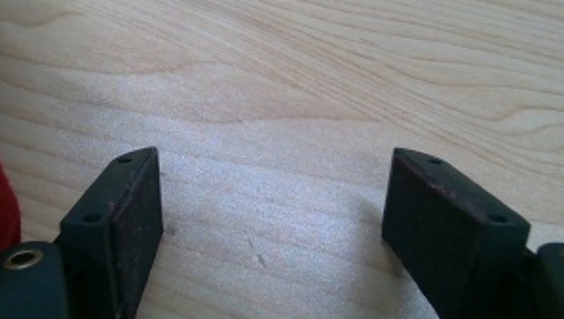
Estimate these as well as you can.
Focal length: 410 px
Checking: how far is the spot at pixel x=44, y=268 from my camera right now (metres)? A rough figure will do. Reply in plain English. The estimated depth of the spot at pixel x=44, y=268 from the camera is 0.06 metres.
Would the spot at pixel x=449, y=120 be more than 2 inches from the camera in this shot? yes
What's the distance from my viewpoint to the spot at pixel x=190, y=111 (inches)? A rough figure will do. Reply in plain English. The spot at pixel x=190, y=111 appears at a camera distance of 5 inches.
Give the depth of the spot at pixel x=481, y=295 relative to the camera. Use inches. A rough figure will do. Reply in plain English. Measured from the camera, the spot at pixel x=481, y=295 is 3 inches away.
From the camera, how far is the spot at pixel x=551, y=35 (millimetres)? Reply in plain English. From the viewpoint of this photo, the spot at pixel x=551, y=35 is 157 millimetres away.
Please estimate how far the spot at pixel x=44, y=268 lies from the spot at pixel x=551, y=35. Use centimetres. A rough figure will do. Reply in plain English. The segment joining the spot at pixel x=44, y=268 and the spot at pixel x=551, y=35 has a length of 17 centimetres.
